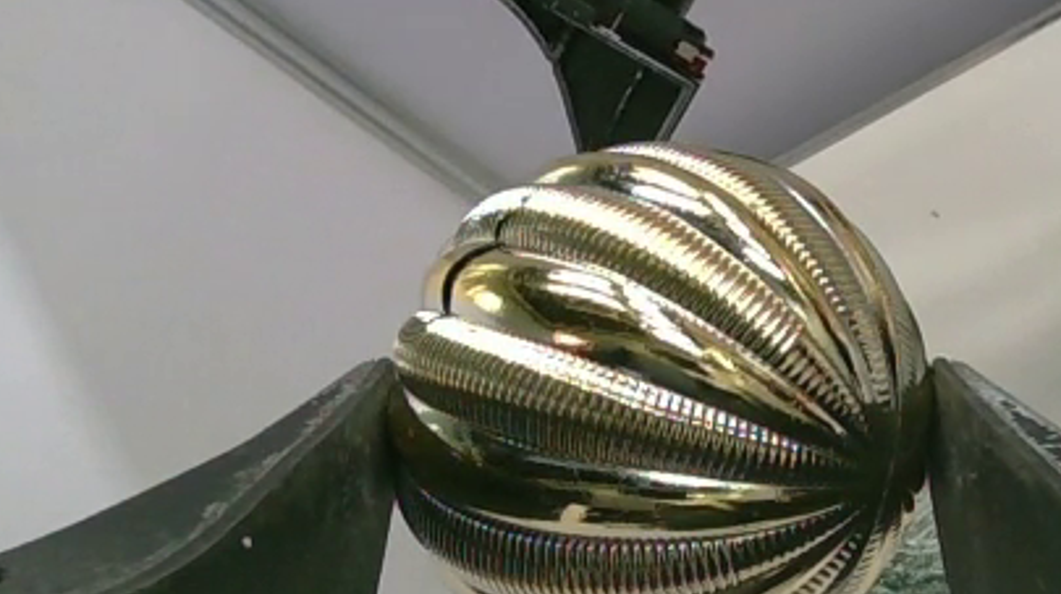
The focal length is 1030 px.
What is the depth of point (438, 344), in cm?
13.1
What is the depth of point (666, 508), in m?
0.122
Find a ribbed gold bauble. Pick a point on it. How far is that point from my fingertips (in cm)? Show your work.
Where the fingertips would meet: pixel (666, 388), depth ~ 14.9 cm
Ribbed gold bauble: pixel (658, 417), depth ~ 12.1 cm
Forward = object depth - fingertip depth = 12.1 - 14.9 = -2.8 cm
Right of the fingertips ~ -0.1 cm
Down from the fingertips ~ 0.0 cm
Distance = sqrt(forward**2 + right**2 + down**2) = sqrt((-2.8)**2 + (-0.1)**2 + 0.0**2) = 2.8 cm
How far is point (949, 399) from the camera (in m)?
0.135
